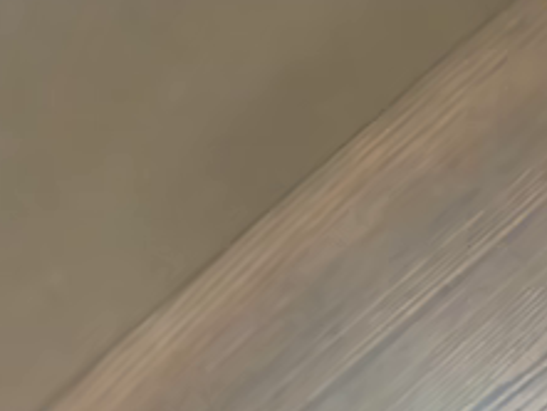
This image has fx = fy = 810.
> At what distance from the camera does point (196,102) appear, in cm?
61 cm
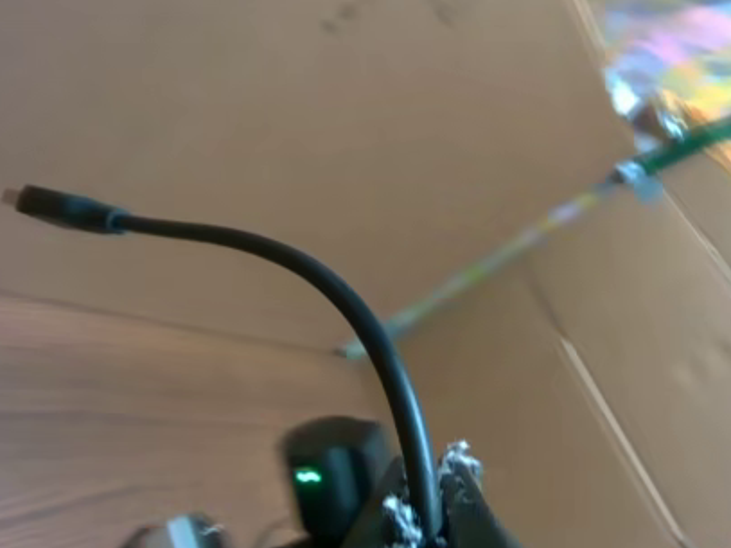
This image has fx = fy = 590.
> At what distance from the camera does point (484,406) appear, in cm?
114 cm
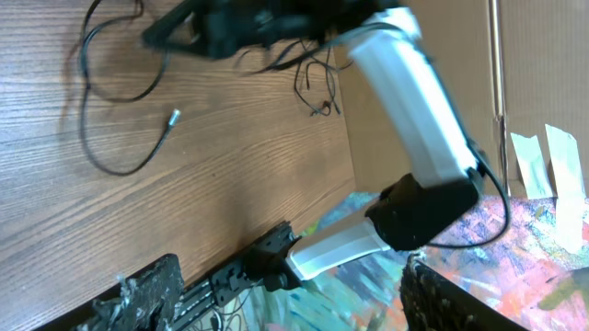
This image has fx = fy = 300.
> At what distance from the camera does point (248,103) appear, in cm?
66 cm
